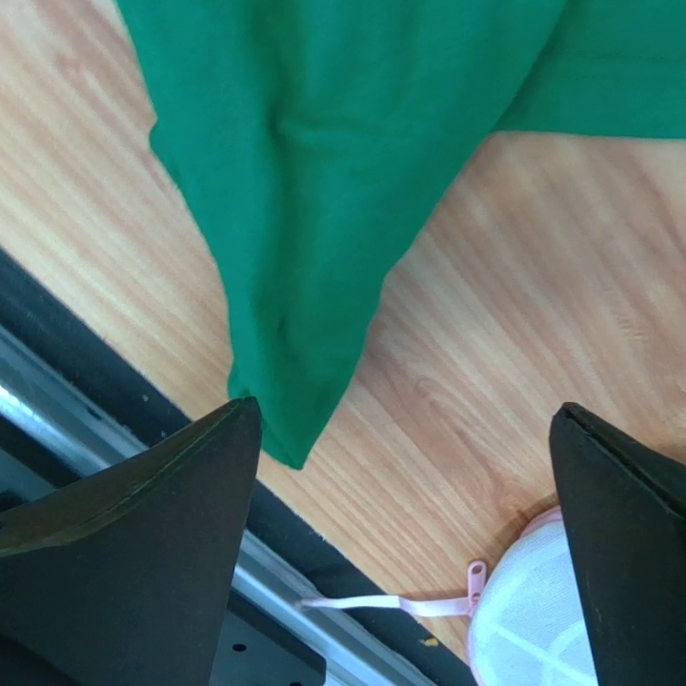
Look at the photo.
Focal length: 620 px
The lateral correction needed for the green cloth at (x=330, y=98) is to the left.
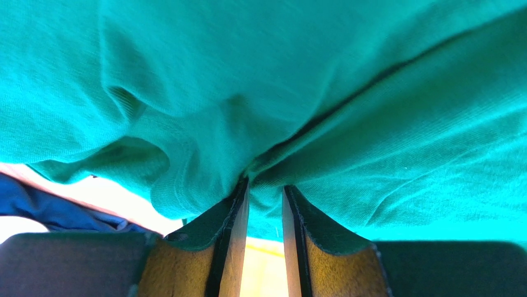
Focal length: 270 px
The lateral correction needed for the cloth at (x=352, y=99) is to the right.
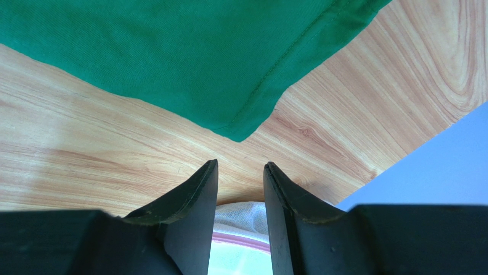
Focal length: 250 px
The lateral correction needed for the green cloth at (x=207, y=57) is to the left.
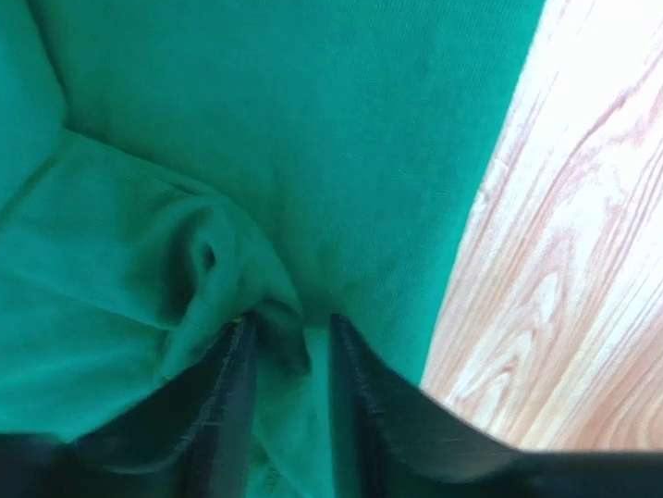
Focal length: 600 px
The lateral correction needed for the green cloth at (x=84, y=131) is to the left.
